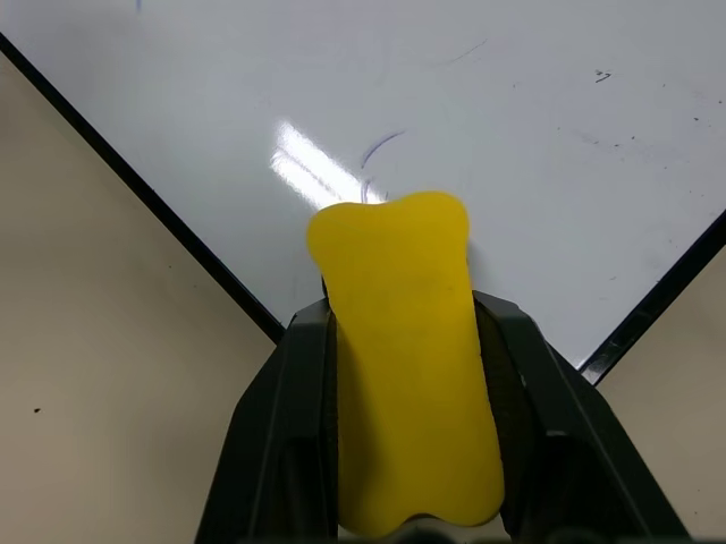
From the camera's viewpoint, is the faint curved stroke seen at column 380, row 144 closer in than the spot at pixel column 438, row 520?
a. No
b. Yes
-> a
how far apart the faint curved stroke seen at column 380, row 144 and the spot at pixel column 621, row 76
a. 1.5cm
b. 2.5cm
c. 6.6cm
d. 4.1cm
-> c
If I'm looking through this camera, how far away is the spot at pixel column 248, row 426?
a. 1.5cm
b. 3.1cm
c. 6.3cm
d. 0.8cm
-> c
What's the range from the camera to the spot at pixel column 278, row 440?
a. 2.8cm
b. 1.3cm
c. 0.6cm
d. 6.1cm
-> d
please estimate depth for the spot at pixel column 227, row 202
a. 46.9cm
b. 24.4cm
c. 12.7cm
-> c
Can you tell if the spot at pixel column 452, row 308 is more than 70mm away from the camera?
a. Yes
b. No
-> a
